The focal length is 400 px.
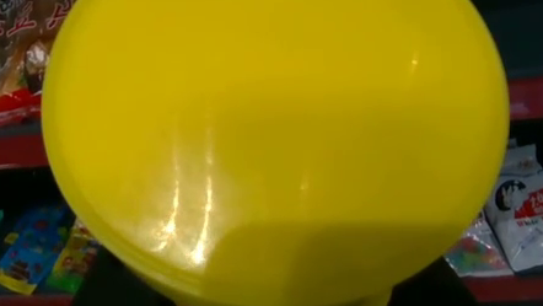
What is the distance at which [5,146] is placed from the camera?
0.47 m

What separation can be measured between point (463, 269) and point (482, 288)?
4.2cm

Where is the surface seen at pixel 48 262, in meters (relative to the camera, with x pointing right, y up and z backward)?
(-0.468, -0.231, -0.782)

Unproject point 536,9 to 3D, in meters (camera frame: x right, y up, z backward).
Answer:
(0.316, 0.173, -0.523)

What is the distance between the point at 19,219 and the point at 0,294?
6.80 inches

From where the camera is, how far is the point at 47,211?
2.860 ft

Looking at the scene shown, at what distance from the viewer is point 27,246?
809mm

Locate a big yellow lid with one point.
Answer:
(274, 118)

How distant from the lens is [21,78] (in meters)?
0.47

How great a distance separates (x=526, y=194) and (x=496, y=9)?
0.39 meters

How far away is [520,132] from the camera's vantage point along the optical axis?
86.9cm

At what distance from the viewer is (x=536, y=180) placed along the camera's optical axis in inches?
30.79

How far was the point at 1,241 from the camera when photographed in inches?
33.44

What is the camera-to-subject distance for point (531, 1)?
534 millimetres
